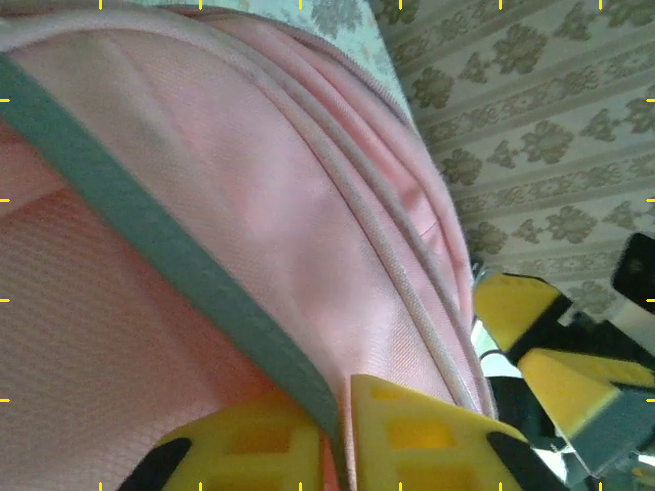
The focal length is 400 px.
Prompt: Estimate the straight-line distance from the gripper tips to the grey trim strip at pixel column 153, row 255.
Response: ~5 centimeters

